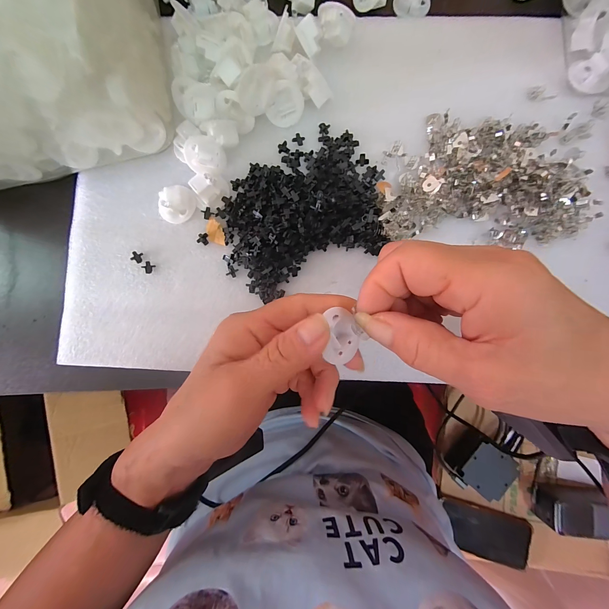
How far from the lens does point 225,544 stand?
0.197m

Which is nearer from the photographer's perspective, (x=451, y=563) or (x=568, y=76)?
(x=451, y=563)

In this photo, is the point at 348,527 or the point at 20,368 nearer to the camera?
the point at 348,527

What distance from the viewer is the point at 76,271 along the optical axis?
232 mm

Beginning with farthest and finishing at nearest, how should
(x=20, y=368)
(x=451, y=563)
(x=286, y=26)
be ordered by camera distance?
(x=20, y=368) > (x=286, y=26) > (x=451, y=563)

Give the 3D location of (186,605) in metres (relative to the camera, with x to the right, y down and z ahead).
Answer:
(-0.071, 0.182, 0.160)

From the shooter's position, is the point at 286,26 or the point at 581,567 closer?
the point at 286,26

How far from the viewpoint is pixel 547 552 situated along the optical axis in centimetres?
43.6

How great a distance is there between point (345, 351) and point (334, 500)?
17.8cm

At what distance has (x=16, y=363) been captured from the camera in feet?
0.777

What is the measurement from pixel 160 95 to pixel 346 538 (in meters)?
0.364

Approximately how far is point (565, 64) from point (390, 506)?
41.6cm

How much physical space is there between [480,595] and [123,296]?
0.337 m

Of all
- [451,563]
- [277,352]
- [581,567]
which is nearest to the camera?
[277,352]

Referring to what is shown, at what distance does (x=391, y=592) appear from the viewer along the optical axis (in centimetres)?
16.7

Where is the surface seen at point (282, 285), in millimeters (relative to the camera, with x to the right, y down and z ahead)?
(-18, -16, 223)

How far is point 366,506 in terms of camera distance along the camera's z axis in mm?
246

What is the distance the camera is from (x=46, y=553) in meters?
0.175

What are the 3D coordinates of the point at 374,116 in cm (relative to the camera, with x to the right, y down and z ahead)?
(6.1, -16.3, 23.1)

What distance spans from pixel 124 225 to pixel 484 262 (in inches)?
10.55

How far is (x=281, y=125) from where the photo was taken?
9.05 inches

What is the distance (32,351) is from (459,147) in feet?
1.344

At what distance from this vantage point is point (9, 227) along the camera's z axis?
0.246m
